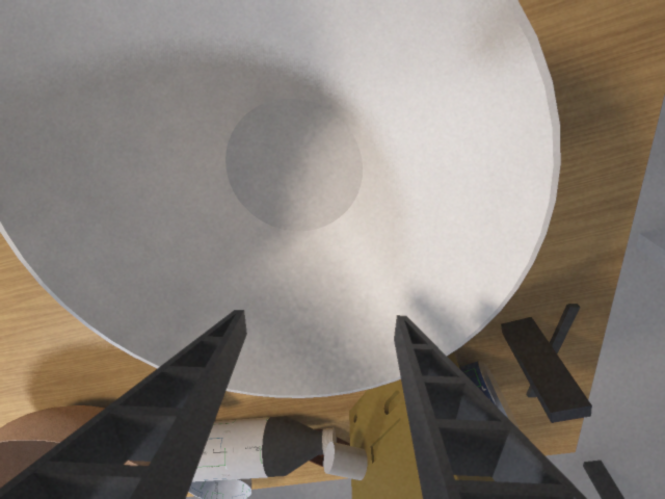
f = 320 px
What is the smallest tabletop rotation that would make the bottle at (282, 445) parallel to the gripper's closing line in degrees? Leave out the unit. 10
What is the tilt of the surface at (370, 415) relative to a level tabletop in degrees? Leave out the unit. 90
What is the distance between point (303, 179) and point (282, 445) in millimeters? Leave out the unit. 325
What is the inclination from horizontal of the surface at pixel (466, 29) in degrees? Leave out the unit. 57
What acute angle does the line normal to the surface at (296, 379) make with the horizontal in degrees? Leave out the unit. 25
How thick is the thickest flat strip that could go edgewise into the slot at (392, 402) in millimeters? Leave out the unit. 15
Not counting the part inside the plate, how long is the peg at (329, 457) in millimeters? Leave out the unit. 38
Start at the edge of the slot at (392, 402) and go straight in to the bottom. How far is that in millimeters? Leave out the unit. 5
